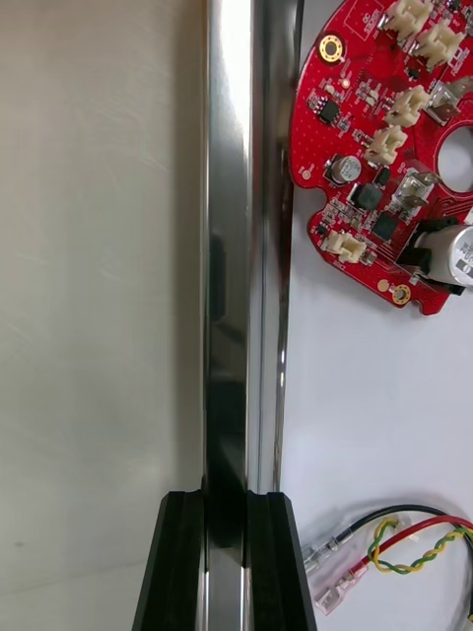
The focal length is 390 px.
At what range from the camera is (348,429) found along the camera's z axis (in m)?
0.149

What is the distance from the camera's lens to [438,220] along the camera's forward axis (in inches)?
5.12

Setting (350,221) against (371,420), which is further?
(371,420)

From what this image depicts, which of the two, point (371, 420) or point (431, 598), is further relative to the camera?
point (431, 598)

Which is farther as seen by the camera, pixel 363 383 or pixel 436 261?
pixel 363 383

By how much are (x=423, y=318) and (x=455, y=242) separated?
3.7 cm

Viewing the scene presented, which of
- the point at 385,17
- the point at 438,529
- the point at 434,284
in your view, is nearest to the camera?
the point at 385,17

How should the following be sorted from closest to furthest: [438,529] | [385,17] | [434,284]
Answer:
[385,17]
[434,284]
[438,529]

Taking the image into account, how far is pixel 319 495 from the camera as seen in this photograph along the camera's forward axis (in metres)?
0.152

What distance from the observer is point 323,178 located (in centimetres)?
12.1

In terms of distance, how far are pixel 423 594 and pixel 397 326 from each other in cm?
12.2

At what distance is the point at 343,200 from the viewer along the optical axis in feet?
0.416

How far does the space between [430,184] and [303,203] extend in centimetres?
4.3

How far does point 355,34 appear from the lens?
0.373ft

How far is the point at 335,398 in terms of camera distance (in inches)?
5.76

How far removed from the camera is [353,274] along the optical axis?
0.133 meters

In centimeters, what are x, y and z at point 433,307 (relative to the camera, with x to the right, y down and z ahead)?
(7.5, -0.3, 14.2)

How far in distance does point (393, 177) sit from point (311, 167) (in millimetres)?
31

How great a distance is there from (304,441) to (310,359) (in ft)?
0.105

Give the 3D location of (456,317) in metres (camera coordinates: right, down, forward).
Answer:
(0.089, 0.001, 0.150)

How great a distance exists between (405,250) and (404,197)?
0.71 inches

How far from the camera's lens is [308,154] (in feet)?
0.388

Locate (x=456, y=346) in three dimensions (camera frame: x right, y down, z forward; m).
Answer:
(0.090, 0.012, 0.152)
